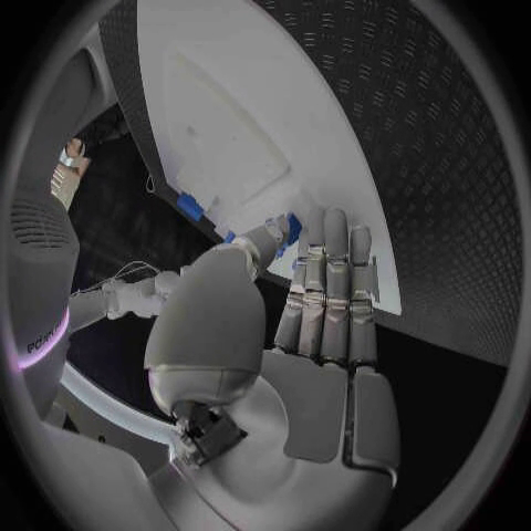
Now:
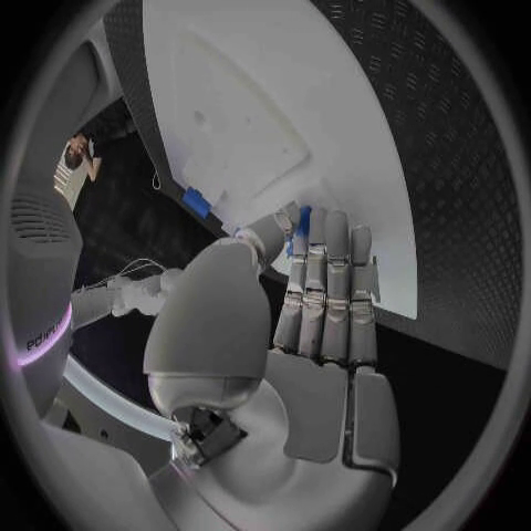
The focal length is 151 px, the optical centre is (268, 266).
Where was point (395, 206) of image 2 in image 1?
[369, 211]
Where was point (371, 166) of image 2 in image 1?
[344, 177]
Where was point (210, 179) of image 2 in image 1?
[203, 186]
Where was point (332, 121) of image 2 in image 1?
[308, 138]
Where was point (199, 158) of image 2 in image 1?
[192, 167]
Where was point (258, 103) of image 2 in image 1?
[243, 123]
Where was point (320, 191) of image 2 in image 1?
[301, 199]
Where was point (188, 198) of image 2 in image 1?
[182, 202]
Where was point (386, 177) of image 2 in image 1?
[359, 186]
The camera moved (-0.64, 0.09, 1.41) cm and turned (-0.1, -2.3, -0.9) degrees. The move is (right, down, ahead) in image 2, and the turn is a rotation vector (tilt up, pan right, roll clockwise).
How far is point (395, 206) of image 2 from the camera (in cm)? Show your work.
Same point in image 1: (369, 211)
Lens distortion: too large to triangulate
Estimated depth ≈ 7.7 cm
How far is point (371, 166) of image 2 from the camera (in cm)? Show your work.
Same point in image 1: (344, 177)
Lens distortion: too large to triangulate
Estimated depth ≈ 7.0 cm
